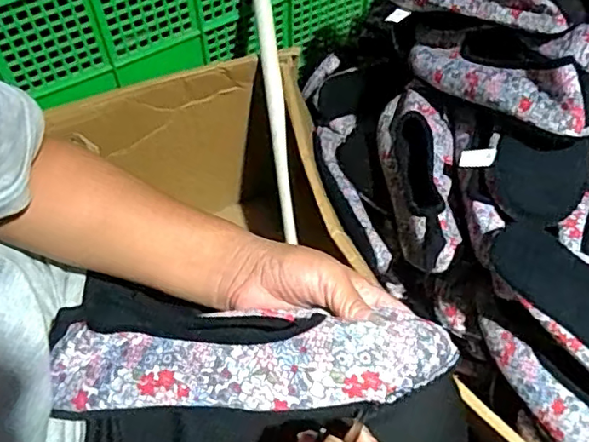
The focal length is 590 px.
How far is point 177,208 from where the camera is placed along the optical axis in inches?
17.64

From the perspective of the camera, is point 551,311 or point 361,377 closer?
point 361,377

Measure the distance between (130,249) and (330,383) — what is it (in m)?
0.189

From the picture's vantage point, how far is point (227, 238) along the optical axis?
0.434m

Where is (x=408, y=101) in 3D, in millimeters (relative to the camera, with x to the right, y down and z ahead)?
(138, -143, 713)

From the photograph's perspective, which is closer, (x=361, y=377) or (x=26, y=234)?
(x=361, y=377)

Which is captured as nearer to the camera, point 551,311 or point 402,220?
point 551,311

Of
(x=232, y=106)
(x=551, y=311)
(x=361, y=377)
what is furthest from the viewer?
(x=232, y=106)

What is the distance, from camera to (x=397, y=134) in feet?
2.343

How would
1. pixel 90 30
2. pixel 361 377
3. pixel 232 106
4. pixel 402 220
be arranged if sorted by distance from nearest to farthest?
pixel 361 377 < pixel 402 220 < pixel 90 30 < pixel 232 106

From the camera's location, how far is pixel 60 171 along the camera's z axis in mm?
447

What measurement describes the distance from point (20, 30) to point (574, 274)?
2.242 feet

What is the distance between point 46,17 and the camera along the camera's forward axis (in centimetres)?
72.6

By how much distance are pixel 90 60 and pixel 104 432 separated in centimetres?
54.3

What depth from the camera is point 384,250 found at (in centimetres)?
67.7

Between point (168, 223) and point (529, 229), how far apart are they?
34.3 centimetres

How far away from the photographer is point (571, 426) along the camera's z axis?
55.7cm

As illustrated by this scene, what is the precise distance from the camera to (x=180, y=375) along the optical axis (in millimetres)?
350

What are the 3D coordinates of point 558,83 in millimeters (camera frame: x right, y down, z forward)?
(251, -131, 568)

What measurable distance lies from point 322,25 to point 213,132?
282mm

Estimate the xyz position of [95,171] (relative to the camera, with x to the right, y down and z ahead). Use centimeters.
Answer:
(-15.4, -3.8, 45.0)

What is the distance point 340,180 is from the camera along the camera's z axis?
73.3 centimetres

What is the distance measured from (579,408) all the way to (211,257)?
38.0 centimetres
